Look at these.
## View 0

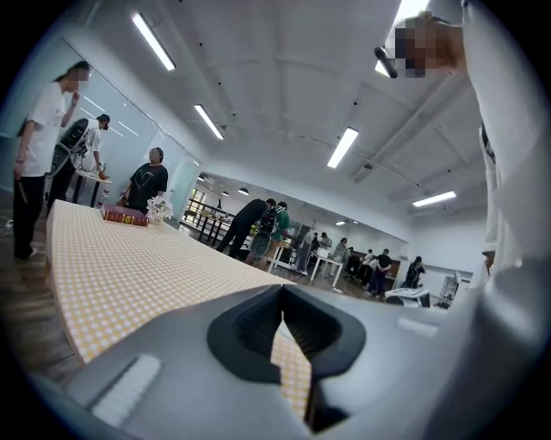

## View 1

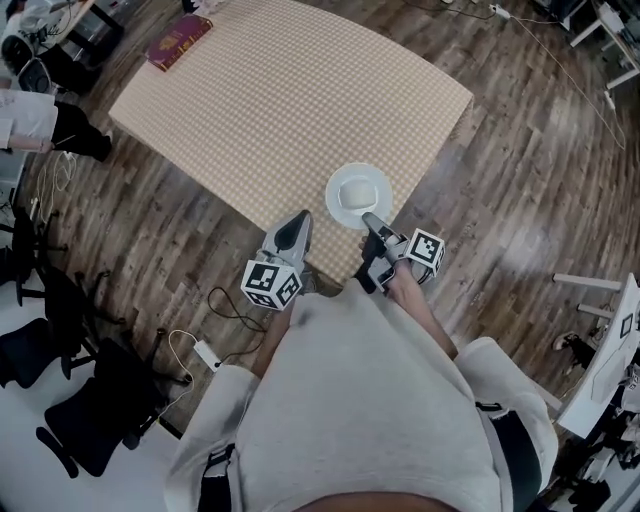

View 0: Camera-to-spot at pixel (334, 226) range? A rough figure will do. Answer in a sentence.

The spot at pixel (334, 226) sits 16 feet from the camera.

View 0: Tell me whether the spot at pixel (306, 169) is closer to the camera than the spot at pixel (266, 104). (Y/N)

N

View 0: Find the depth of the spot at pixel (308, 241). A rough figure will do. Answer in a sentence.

Seen from the camera, the spot at pixel (308, 241) lies at a depth of 11 feet.

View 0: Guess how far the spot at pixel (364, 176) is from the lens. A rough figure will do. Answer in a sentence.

The depth of the spot at pixel (364, 176) is 11 feet.

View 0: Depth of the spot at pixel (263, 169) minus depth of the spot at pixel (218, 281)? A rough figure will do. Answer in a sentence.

Depth-wise, the spot at pixel (263, 169) exceeds the spot at pixel (218, 281) by 12 feet.

